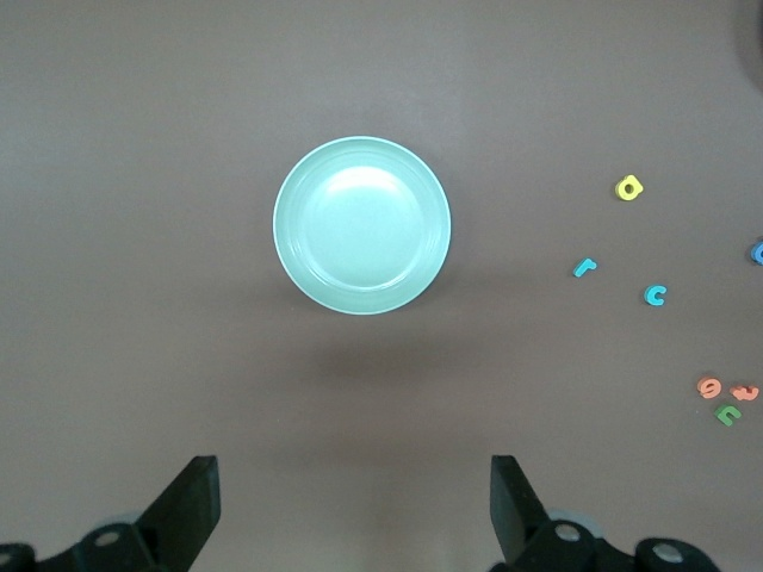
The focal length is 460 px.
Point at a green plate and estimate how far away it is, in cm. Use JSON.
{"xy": [361, 224], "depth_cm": 53.3}
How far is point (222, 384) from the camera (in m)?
0.58
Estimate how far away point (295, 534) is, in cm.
62.1
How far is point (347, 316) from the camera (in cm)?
56.0
